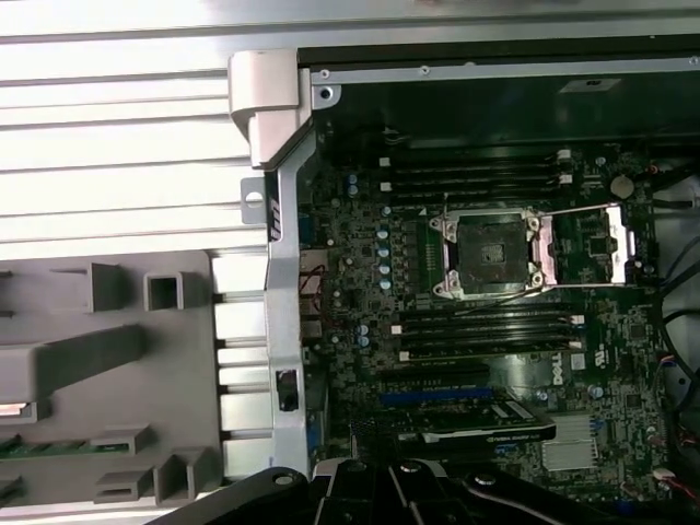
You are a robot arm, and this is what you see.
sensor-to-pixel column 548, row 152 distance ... 36.3 cm
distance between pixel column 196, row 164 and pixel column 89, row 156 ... 9.5 cm
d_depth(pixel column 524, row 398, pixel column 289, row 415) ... 15.2 cm
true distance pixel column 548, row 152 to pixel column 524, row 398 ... 20.7 cm
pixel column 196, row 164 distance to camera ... 38.2 cm
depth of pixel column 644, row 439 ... 36.3 cm
